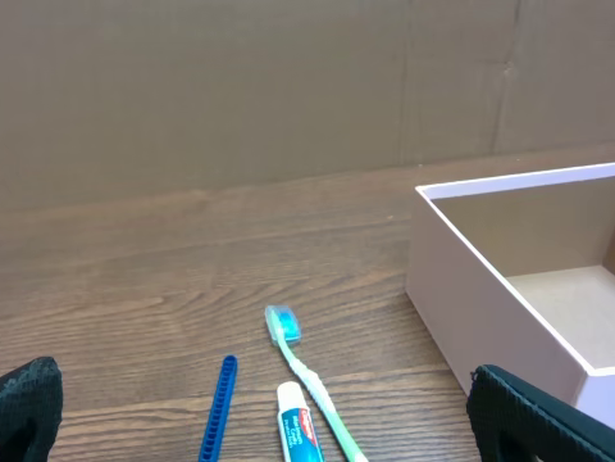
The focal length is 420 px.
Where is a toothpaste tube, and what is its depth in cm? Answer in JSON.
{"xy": [297, 434], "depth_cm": 24.0}
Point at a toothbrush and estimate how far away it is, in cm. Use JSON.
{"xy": [283, 327], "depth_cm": 33.0}
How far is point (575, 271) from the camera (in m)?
0.373
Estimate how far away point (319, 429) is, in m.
0.265
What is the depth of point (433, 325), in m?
0.323
